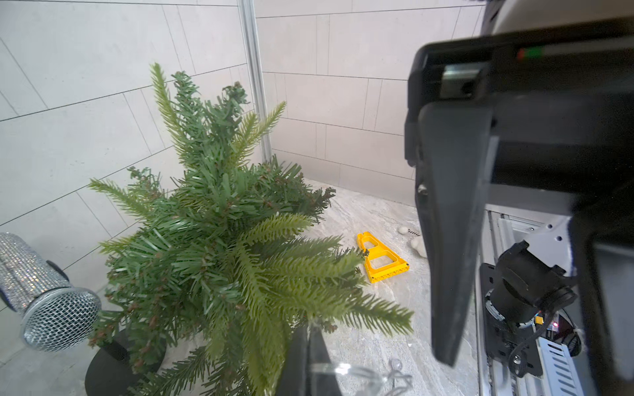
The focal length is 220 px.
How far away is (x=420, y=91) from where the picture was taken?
91 millimetres

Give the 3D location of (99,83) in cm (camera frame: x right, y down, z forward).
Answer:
(-39.7, -22.0, 42.0)

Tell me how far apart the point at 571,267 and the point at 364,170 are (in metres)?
0.518

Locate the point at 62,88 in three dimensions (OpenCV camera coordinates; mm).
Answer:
(-423, -192, 380)

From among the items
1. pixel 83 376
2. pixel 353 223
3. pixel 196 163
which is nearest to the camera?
pixel 196 163

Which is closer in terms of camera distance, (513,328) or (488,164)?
(488,164)

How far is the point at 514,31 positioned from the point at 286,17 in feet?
2.302

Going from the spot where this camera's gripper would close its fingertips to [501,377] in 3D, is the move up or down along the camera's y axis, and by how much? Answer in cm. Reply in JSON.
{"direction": "down", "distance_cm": 19.5}

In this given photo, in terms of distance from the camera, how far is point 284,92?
2.409ft

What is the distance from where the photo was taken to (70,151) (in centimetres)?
41.0

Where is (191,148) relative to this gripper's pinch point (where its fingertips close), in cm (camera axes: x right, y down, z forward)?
(-9.5, -9.4, 8.5)

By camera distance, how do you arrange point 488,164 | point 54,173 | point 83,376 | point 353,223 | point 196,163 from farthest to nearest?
1. point 353,223
2. point 54,173
3. point 83,376
4. point 196,163
5. point 488,164

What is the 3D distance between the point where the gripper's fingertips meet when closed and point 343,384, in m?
0.324

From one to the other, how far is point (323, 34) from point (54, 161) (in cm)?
63.7

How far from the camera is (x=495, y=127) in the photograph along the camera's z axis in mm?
74

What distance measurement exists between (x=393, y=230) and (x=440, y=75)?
536mm

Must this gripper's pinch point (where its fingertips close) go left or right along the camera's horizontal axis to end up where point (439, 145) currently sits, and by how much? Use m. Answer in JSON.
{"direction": "right", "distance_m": 0.048}

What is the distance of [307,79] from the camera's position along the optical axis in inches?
26.63

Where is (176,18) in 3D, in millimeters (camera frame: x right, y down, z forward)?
(-301, -402, 505)

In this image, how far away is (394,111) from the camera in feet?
2.000

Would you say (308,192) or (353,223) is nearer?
(308,192)

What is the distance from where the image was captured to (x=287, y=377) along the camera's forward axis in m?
0.065

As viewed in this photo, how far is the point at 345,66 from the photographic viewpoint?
0.608 meters

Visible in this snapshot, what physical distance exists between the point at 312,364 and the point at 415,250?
0.530 meters

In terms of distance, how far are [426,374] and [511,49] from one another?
16.51 inches

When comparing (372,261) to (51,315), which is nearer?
(51,315)

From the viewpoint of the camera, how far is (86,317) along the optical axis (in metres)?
0.203
